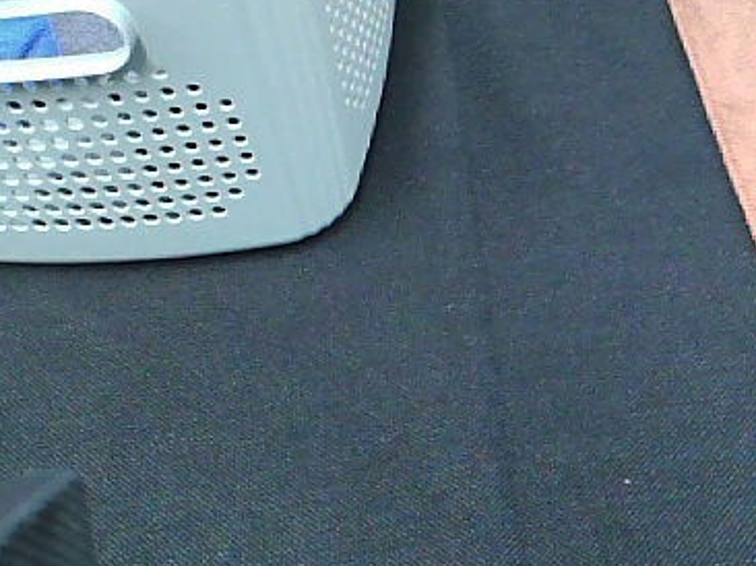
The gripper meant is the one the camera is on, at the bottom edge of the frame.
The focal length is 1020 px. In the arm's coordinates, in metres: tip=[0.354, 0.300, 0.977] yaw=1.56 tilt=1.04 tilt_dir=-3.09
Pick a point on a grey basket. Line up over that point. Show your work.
Grey basket: at (112, 93)
Going straight down, the gripper lands: below the picture
Offset right in the picture ≈ -0.146 m
Offset up in the picture ≈ 0.250 m
Picture right, in the arm's axes = (cos(yaw), sin(yaw)) = (cos(1.56), sin(1.56)) = (0.011, 1.000)
Picture up, in the arm's axes = (-sin(yaw), cos(yaw)) = (-1.000, 0.011)
Move = offset right × picture right + offset up × picture up = -0.146 × (0.011, 1.000) + 0.250 × (-1.000, 0.011) = (-0.252, -0.143) m
Target = tip + move = (0.354, 0.300) + (-0.252, -0.143) = (0.102, 0.157) m
Length of the move = √((-0.252)² + (-0.143)²) = 0.290 m
Lined up to begin with (within 0.02 m)? 0.290 ≥ 0.02, so no
